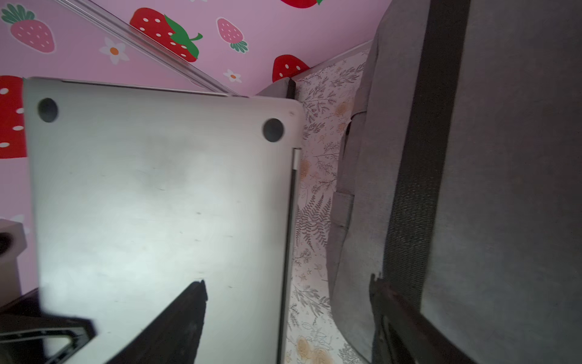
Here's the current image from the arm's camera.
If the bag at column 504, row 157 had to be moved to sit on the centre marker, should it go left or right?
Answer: left
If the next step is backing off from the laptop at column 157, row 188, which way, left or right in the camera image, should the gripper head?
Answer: right
